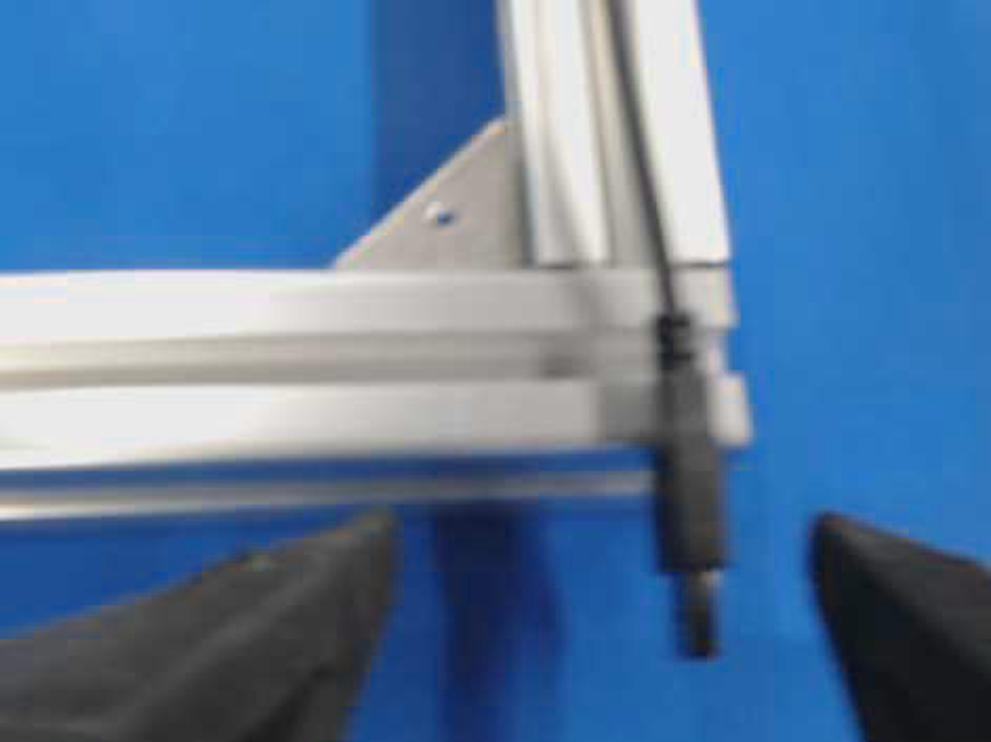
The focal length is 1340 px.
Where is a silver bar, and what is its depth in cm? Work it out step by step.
Position in the image: (552, 110)
Edges: (516, 135), (596, 127)
Size in pixels = sqrt((596 - 516)**2 + (135 - 127)**2) = 80 px
Actual size ~ 1.2 cm
Depth = focal length * actual size / size in pixels = 1340 * 1.2 / 80 = 20.1 cm
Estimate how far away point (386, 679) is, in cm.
20.0
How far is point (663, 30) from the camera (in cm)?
21.6
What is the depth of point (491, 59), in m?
0.243
